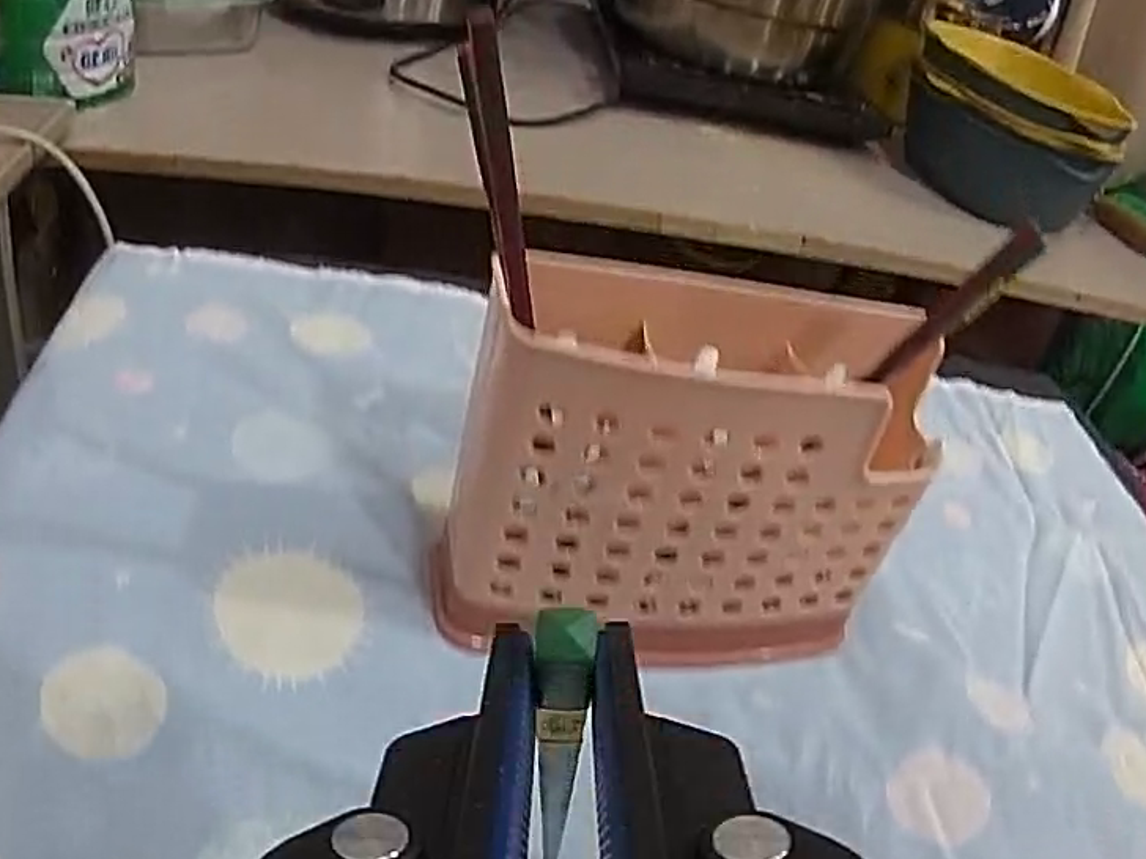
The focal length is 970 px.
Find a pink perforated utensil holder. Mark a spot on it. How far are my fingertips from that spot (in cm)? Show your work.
Where the fingertips would meet: at (560, 650), depth: about 13.1 cm
Pink perforated utensil holder: at (720, 508), depth: about 34.4 cm
Forward = object depth - fingertip depth = 34.4 - 13.1 = 21.3 cm
Right of the fingertips: about 5.7 cm
Down from the fingertips: about 0.5 cm
Total distance = sqrt(forward^2 + right^2 + down^2) = sqrt(21.3^2 + 5.7^2 + 0.5^2) = 22.1 cm
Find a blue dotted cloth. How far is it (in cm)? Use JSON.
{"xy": [161, 652], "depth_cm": 33.3}
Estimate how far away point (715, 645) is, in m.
0.39
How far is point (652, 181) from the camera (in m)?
0.74
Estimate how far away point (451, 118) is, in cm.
77.2
